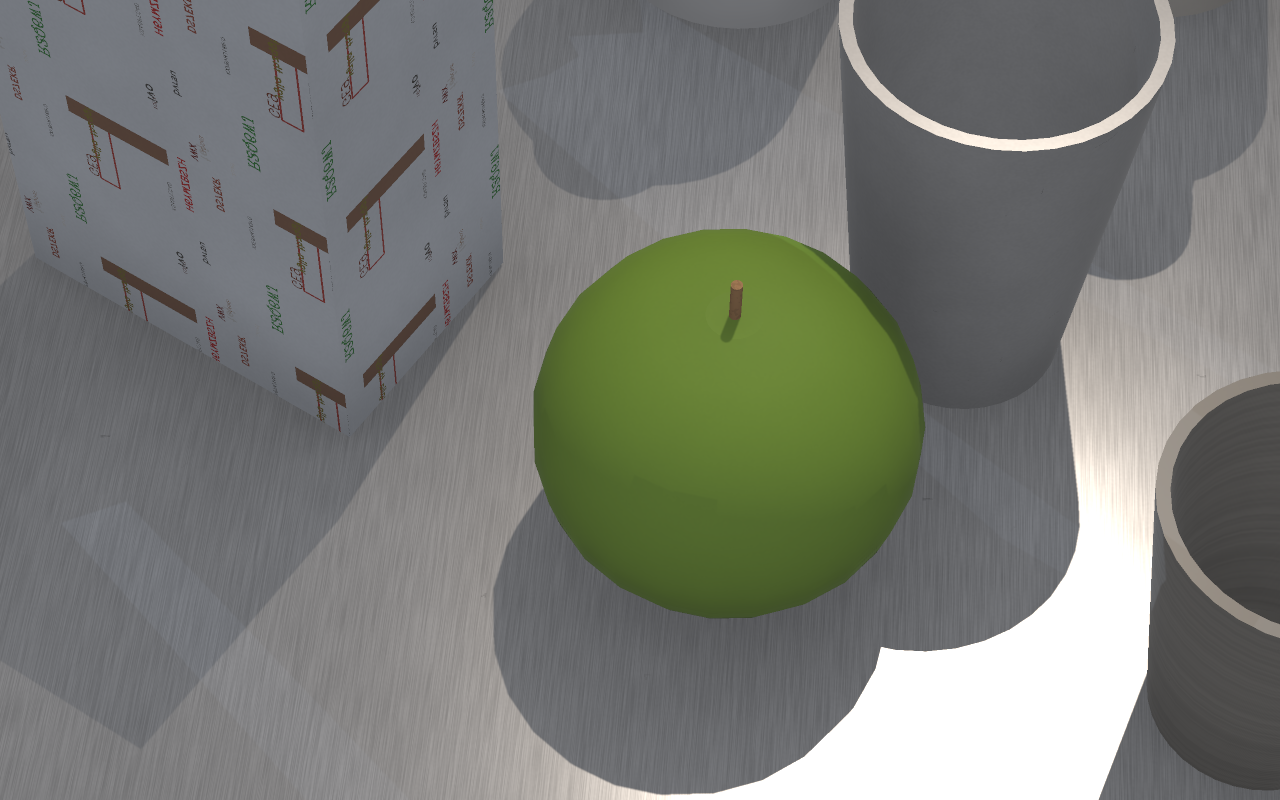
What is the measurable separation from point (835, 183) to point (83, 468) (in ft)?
0.641

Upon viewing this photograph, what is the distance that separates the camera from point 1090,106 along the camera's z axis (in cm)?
66.0

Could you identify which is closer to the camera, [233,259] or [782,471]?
[782,471]

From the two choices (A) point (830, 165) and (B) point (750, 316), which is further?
(A) point (830, 165)

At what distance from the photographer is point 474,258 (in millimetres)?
696

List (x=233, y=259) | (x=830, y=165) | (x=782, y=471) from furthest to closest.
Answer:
(x=830, y=165) > (x=233, y=259) > (x=782, y=471)

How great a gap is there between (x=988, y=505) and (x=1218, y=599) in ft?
0.357

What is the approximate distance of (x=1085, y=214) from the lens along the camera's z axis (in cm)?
62.9

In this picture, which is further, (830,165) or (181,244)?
(830,165)

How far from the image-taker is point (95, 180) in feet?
2.179

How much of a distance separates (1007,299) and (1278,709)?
0.363ft

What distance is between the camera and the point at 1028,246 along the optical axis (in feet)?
2.067

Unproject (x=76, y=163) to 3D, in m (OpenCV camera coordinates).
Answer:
(-0.126, -0.053, 0.664)

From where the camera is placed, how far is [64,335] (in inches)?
27.50

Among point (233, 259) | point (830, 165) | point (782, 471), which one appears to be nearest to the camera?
point (782, 471)

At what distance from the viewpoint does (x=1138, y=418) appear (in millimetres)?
689

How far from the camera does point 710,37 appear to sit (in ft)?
2.480

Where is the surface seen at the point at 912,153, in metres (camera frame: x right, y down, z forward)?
(0.056, -0.051, 0.610)

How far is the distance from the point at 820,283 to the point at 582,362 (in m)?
0.052

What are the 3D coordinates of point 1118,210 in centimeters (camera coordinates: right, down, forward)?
(11.7, -4.6, 72.5)

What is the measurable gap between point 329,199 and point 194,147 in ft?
0.113

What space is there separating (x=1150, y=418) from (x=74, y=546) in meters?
0.249

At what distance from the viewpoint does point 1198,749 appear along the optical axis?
2.058 feet
